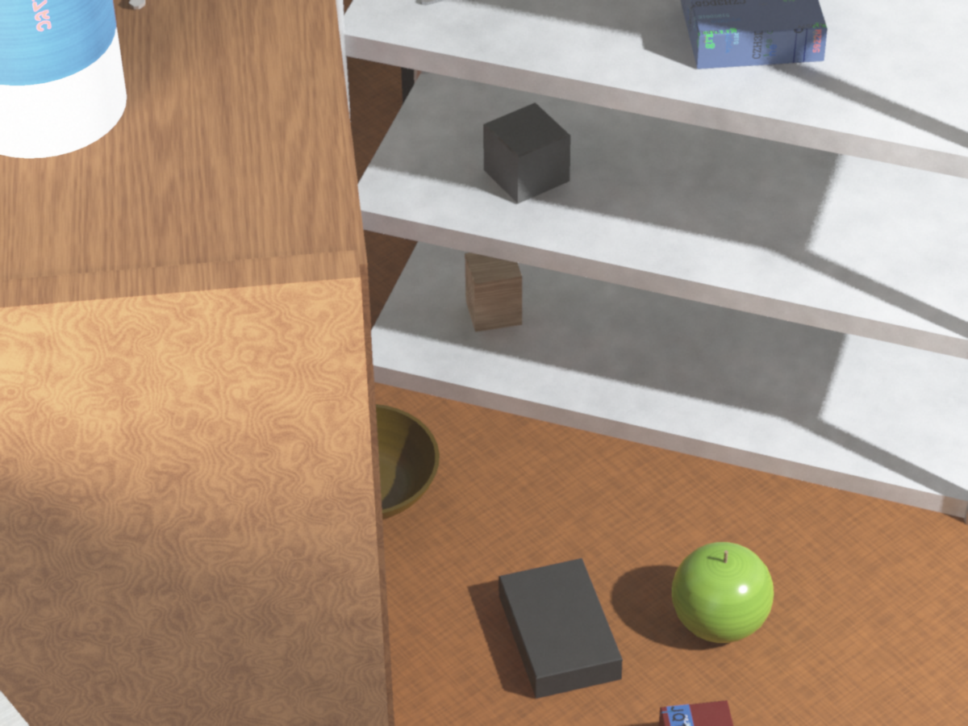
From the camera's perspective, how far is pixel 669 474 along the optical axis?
5.740 ft

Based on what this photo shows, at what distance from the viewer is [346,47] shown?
1603 mm

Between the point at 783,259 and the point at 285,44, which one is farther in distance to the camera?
the point at 783,259

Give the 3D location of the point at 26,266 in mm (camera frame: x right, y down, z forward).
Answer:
(-193, -41, 1030)

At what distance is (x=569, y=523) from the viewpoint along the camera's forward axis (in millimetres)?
1717

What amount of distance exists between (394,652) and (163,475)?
22.39 inches

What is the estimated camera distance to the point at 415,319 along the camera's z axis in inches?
72.48

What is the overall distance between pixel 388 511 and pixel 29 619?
554 mm

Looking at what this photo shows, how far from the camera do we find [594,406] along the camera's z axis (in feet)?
5.820

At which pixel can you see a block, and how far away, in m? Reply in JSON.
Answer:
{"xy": [493, 292], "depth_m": 1.805}

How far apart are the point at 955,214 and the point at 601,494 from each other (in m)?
0.315

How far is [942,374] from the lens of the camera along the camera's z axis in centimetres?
179.4

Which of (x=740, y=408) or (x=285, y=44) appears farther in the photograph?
(x=740, y=408)

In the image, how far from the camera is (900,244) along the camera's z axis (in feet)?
5.480

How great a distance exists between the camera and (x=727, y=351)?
1.813 m

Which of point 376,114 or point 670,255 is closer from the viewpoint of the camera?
point 670,255

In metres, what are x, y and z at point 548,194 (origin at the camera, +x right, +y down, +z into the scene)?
(0.045, -0.118, 1.711)

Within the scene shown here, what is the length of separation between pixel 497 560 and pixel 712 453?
0.595ft
